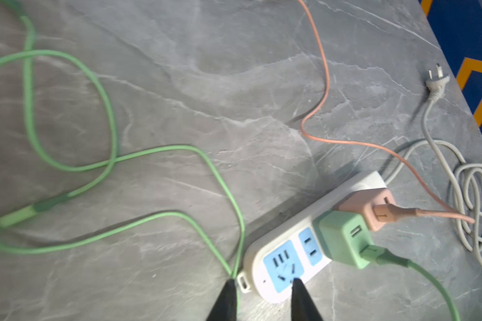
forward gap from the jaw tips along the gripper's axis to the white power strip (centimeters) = 9.1
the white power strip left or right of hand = right
